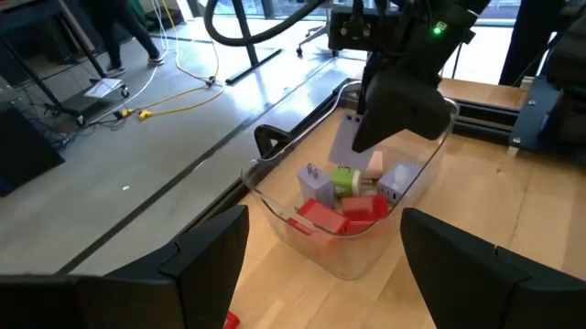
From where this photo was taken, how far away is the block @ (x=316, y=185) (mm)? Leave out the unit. 372
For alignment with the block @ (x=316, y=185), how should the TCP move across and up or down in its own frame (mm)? right: 15, then down: 93
